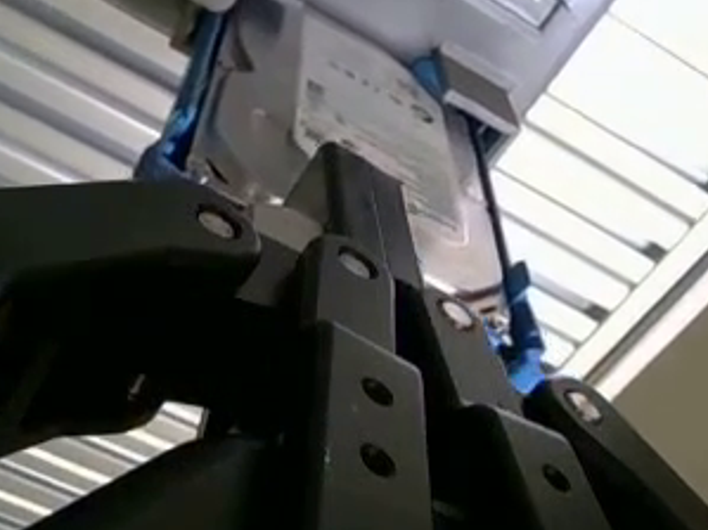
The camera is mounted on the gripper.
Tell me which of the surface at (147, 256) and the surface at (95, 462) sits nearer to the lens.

The surface at (147, 256), it seems.

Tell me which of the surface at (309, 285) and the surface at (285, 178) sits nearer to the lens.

The surface at (309, 285), it seems.

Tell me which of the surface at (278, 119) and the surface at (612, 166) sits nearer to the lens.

The surface at (278, 119), it seems.

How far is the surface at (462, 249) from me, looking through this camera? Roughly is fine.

The camera is 27 cm from the surface at (462, 249).

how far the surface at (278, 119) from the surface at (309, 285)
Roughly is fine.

The distance is about 16 cm.

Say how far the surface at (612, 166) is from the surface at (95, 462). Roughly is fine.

approx 30 cm

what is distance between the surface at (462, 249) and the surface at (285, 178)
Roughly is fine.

About 6 cm, straight-line.

